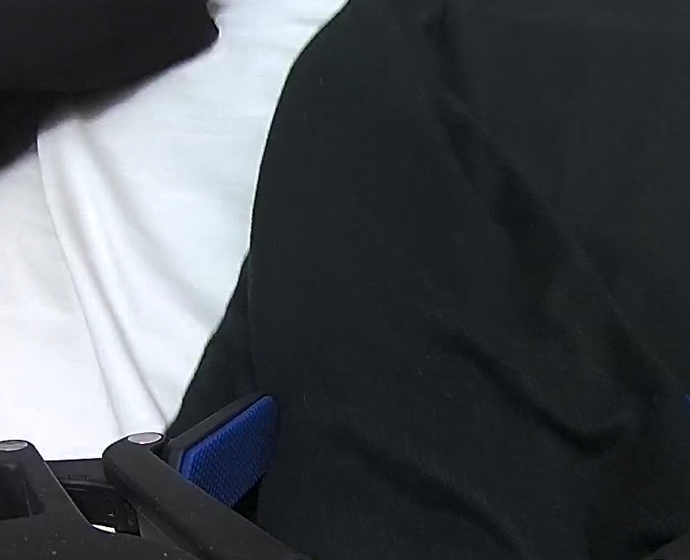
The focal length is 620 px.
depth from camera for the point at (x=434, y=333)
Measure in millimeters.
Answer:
Roughly 160 millimeters.
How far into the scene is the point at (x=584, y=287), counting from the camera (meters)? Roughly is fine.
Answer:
Its depth is about 0.16 meters.
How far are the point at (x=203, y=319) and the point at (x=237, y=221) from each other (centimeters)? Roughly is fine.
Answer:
It comes to 5 centimeters.
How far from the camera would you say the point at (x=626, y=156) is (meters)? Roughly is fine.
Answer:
Roughly 0.21 meters.
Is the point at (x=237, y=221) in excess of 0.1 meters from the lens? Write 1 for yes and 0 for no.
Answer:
1
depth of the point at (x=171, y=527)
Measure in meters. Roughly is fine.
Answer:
Approximately 0.08 meters.
